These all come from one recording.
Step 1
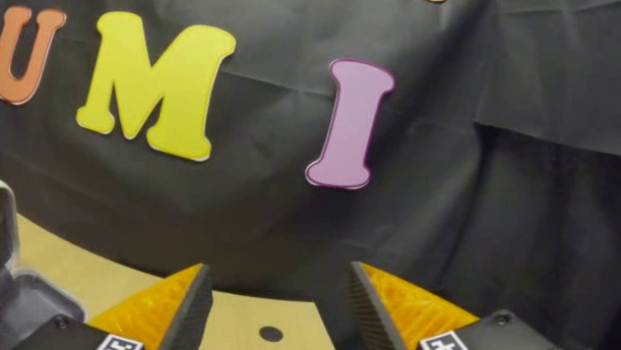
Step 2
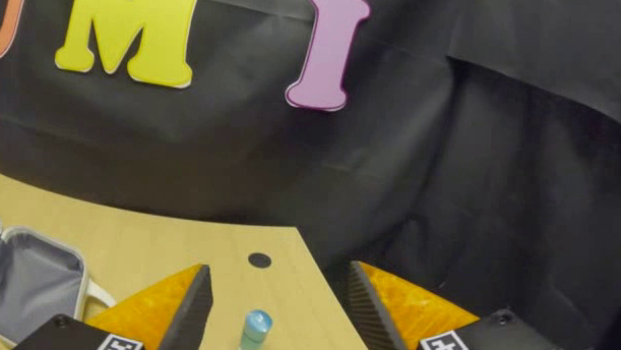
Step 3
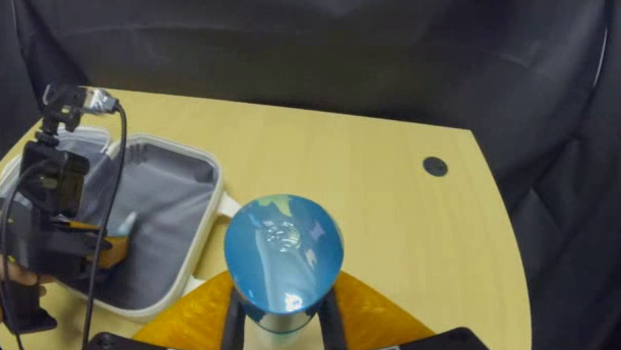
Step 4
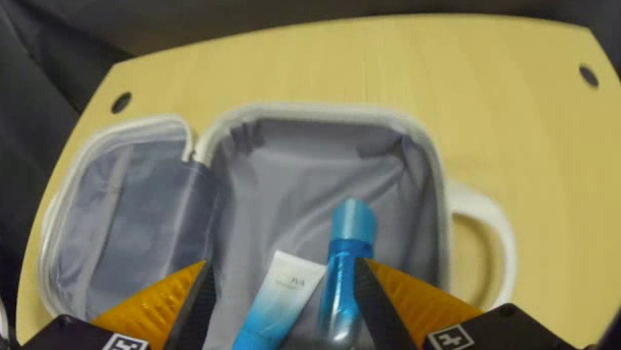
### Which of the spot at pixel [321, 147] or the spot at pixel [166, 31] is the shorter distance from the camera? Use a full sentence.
Between the spot at pixel [321, 147] and the spot at pixel [166, 31], the one more in the foreground is the spot at pixel [321, 147].

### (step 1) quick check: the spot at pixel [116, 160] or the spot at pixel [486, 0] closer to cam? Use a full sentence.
Of the two, the spot at pixel [116, 160] and the spot at pixel [486, 0], the one nearest the camera is the spot at pixel [116, 160].

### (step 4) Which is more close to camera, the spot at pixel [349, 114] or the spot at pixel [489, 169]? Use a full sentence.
Looking at the spot at pixel [349, 114] and the spot at pixel [489, 169], what sits nearer the lens is the spot at pixel [349, 114].

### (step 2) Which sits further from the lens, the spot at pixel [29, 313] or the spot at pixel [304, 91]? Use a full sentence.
Seen from the camera, of the spot at pixel [304, 91] and the spot at pixel [29, 313] the further one is the spot at pixel [304, 91].

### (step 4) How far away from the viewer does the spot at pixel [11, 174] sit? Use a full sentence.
The camera sees the spot at pixel [11, 174] at a depth of 65.1 cm.

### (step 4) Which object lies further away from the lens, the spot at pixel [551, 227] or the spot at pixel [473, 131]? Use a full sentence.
Given the spot at pixel [551, 227] and the spot at pixel [473, 131], the farther one from the lens is the spot at pixel [473, 131].

